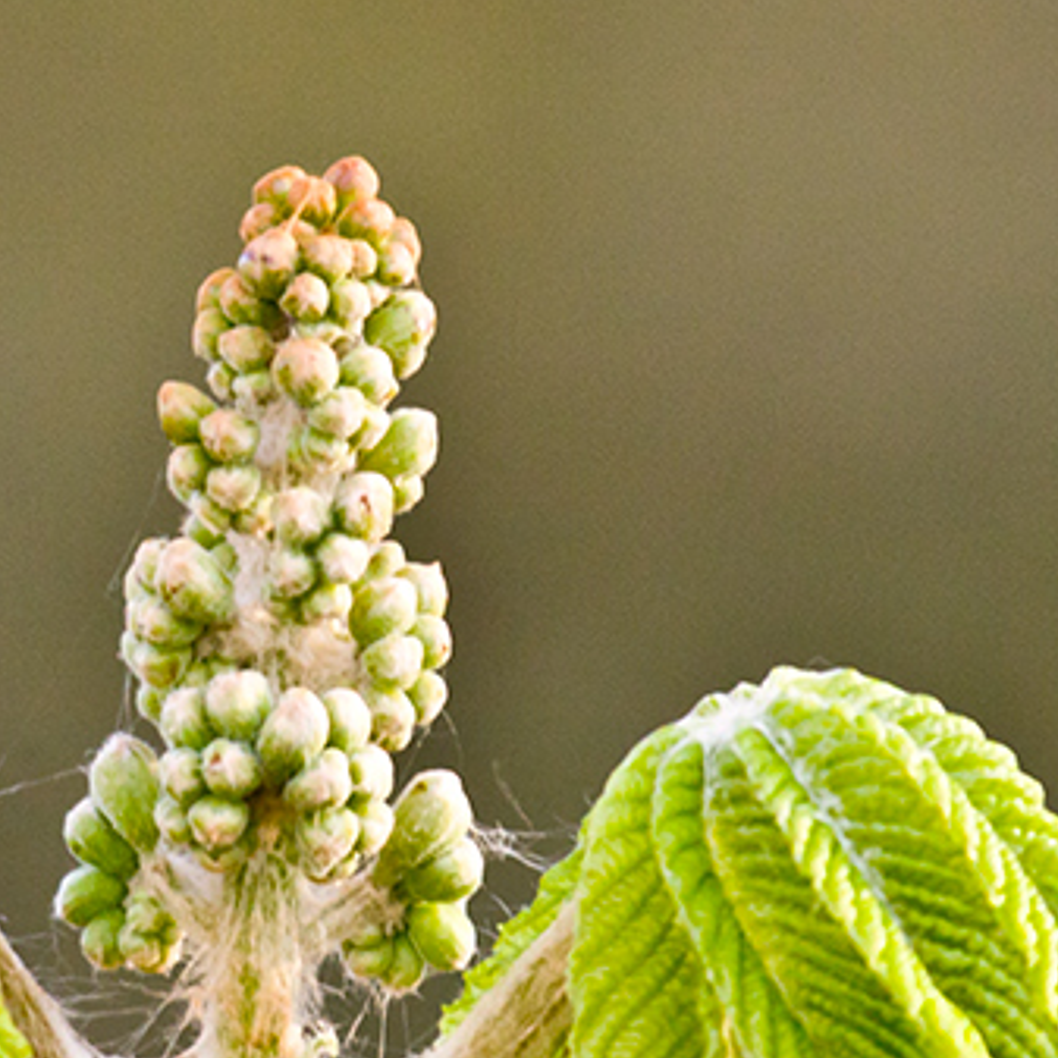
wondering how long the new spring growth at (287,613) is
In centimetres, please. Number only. 3.8
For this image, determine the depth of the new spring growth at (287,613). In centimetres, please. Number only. 16.1
